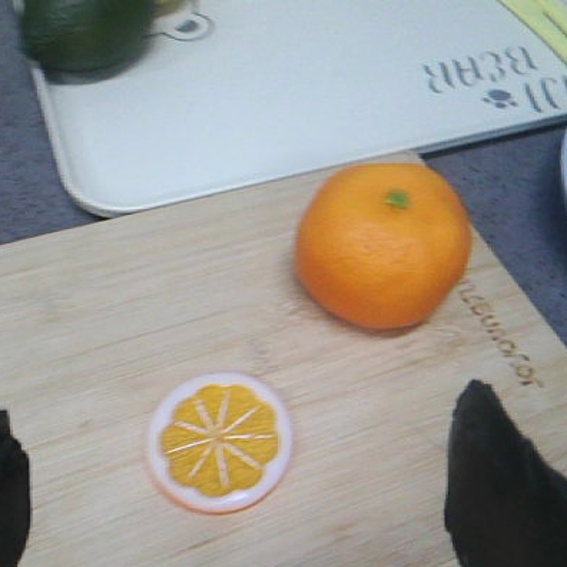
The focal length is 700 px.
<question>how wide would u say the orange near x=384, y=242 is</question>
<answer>0.072 m</answer>
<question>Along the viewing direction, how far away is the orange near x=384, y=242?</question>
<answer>0.279 m</answer>
